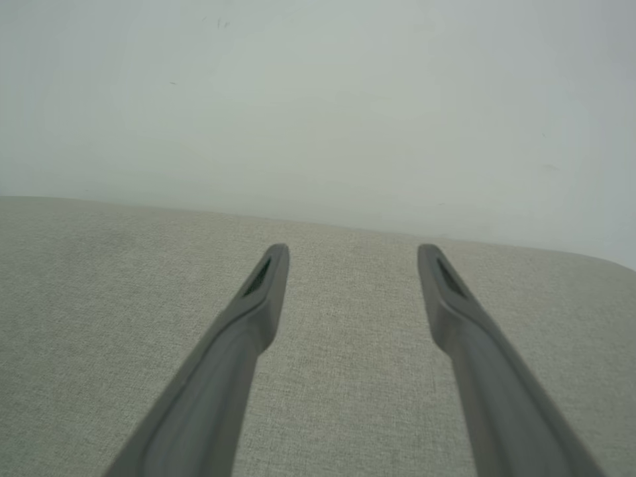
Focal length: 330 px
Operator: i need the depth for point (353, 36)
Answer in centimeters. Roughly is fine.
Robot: 47 cm
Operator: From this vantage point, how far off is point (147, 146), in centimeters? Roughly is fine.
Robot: 64 cm
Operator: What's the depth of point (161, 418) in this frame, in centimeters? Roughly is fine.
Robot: 6 cm
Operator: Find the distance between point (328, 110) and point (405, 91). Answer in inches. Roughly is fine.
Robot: 5 in
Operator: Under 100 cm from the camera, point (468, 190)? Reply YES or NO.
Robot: YES
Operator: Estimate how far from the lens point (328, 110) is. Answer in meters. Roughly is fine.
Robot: 0.53 m
